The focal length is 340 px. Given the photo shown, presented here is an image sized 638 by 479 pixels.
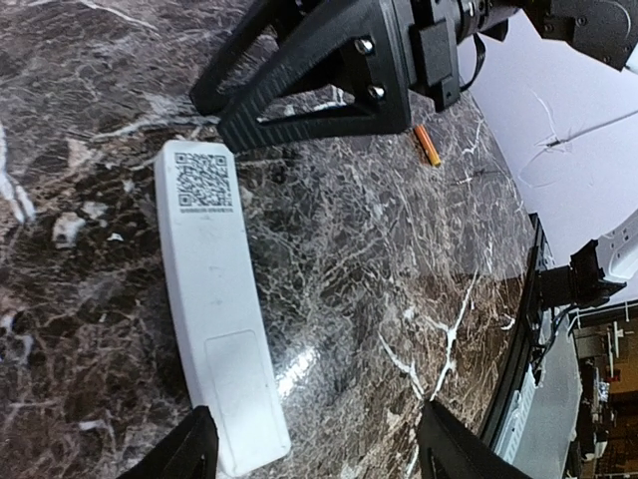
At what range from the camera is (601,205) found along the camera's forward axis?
50.8cm

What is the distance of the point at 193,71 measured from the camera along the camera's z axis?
0.585 feet

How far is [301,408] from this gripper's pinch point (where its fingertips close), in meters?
0.086

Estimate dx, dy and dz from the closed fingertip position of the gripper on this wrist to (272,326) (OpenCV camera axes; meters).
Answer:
(-0.022, -0.010, 0.080)

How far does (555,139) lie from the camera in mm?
516

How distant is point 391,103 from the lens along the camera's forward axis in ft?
0.427

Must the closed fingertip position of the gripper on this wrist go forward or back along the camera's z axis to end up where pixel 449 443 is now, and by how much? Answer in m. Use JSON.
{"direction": "back", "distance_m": 0.025}

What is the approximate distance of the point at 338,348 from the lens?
19.6 centimetres

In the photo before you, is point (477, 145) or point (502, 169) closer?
point (477, 145)

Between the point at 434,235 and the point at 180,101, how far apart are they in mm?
235

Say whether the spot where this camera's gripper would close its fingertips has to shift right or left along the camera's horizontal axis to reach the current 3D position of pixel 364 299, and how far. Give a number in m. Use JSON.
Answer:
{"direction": "right", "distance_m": 0.032}

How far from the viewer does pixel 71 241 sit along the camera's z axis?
0.120 m

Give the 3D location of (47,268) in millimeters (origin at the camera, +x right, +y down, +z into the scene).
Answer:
(-108, 11, 111)

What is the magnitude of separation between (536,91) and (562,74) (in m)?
0.063

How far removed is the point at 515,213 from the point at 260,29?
506 mm

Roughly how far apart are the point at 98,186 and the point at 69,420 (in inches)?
4.01

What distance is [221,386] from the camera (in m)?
0.126

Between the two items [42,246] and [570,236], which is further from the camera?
[570,236]

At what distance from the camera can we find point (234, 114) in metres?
0.118

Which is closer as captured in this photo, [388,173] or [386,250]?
[386,250]

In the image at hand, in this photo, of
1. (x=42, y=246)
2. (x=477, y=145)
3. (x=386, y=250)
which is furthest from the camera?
(x=477, y=145)

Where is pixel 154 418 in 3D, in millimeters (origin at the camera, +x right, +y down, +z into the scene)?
(-68, 76, 123)

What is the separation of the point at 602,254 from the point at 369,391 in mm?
404

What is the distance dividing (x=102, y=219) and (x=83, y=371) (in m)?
0.066

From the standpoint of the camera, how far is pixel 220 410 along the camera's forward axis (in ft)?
0.402

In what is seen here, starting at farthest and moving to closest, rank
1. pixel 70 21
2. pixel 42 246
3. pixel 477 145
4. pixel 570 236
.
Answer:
pixel 570 236 > pixel 477 145 > pixel 70 21 > pixel 42 246

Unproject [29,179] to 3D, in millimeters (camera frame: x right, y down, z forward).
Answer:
(-122, -27, 112)
